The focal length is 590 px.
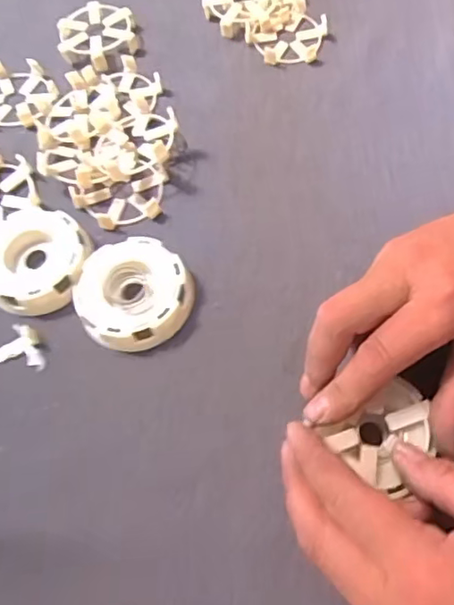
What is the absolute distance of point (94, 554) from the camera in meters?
0.309

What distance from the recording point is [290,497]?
283 millimetres

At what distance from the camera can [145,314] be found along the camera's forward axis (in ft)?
1.126

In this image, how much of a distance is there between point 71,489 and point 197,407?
0.243 feet

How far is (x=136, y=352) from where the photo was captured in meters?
0.354

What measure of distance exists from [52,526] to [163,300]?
127 mm

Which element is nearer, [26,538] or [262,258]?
[26,538]

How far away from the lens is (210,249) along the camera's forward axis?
0.374 metres

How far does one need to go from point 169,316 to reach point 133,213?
0.090 meters

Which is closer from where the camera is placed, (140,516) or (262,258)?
(140,516)

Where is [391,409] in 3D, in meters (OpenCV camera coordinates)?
(0.085, 0.054, 0.304)

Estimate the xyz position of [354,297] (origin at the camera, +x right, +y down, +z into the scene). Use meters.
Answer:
(0.062, -0.003, 0.281)

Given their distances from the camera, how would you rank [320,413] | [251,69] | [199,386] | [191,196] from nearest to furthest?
[320,413], [199,386], [191,196], [251,69]

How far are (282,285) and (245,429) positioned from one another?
0.284 ft

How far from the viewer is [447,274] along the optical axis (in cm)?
26.7

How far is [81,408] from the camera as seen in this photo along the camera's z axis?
341 mm

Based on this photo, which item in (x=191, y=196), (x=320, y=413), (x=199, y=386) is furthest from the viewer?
(x=191, y=196)

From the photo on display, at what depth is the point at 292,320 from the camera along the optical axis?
1.134 feet

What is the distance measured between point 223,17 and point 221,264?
0.692ft

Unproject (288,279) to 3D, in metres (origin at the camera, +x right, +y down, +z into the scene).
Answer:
(0.038, -0.015, 0.357)

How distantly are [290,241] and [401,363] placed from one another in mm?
120

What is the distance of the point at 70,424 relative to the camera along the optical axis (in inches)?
13.27
